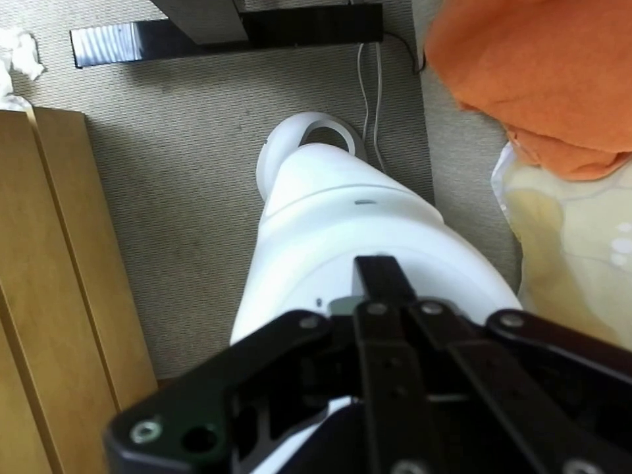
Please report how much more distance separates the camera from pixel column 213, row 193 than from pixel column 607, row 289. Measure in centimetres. 60.1 centimeters
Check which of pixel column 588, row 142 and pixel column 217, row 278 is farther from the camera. pixel column 217, row 278
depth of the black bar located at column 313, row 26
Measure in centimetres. 96.3 centimeters
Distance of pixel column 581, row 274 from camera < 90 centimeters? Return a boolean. true
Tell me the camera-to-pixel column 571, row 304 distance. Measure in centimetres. 58.6 centimeters
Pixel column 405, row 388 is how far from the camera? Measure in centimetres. 9.0 centimeters
